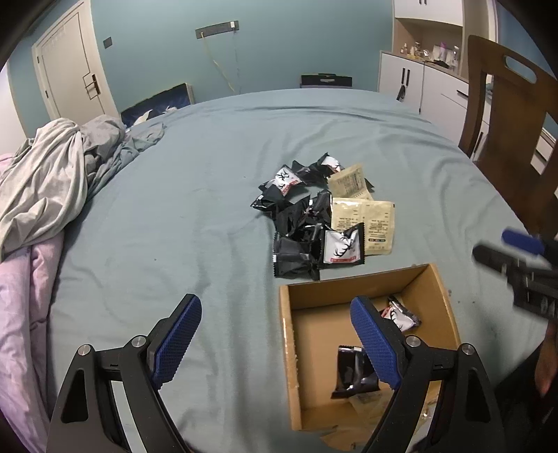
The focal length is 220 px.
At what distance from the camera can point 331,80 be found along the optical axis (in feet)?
4.350

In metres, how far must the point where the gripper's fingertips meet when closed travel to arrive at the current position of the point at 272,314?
0.127

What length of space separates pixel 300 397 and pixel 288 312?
112 mm

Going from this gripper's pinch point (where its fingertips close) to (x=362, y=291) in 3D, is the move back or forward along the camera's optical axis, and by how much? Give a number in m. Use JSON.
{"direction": "forward", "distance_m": 0.095}

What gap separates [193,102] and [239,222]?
5.467ft

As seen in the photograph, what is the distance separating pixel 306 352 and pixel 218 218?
0.241 m

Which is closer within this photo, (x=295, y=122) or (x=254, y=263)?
(x=254, y=263)

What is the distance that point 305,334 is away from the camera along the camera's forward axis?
0.230 meters

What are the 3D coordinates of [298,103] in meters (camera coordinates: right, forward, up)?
(0.074, 0.654, 0.476)

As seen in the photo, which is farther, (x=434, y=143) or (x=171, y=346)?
(x=434, y=143)

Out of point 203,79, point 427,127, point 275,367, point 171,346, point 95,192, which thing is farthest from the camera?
point 203,79

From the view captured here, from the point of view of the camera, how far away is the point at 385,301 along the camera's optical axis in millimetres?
241

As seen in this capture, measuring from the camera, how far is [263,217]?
0.336 metres

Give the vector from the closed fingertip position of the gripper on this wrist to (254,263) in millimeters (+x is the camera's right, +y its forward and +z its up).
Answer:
(-30, 157, 0)

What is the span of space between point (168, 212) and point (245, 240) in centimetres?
17.1

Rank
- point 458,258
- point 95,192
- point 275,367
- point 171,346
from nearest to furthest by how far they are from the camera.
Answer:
point 171,346
point 275,367
point 458,258
point 95,192

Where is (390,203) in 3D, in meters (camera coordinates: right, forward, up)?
(0.162, 0.275, 0.049)

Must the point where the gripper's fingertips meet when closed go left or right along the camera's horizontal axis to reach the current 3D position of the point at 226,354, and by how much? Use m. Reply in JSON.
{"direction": "left", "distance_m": 0.057}

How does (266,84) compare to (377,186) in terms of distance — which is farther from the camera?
(266,84)

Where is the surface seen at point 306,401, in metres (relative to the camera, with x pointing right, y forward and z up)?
(0.032, 0.182, -0.177)

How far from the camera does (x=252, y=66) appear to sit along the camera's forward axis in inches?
51.14

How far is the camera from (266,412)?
17.5cm

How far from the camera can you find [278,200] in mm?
325

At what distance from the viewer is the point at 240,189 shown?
1.256 ft

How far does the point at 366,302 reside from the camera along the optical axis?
0.101 m

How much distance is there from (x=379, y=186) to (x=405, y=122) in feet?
1.381

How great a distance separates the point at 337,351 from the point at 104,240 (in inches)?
17.81
